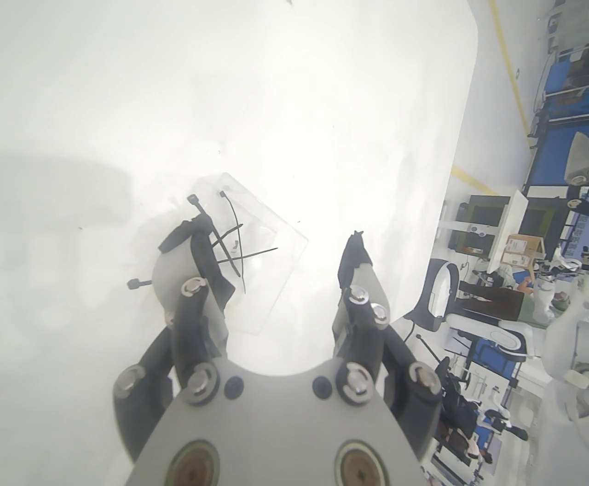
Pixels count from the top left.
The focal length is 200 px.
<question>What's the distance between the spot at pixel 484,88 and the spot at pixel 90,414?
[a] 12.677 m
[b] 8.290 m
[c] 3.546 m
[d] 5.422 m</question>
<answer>c</answer>
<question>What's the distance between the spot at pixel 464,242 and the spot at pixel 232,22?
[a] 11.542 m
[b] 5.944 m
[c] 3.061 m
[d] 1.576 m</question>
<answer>c</answer>
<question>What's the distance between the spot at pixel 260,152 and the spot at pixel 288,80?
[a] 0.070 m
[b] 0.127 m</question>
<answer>a</answer>
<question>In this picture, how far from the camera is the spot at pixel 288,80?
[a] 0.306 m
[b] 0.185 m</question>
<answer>b</answer>
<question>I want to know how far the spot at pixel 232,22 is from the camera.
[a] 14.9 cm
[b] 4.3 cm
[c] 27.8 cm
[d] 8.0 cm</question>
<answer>a</answer>
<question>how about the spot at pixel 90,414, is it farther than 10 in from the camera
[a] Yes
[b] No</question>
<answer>b</answer>
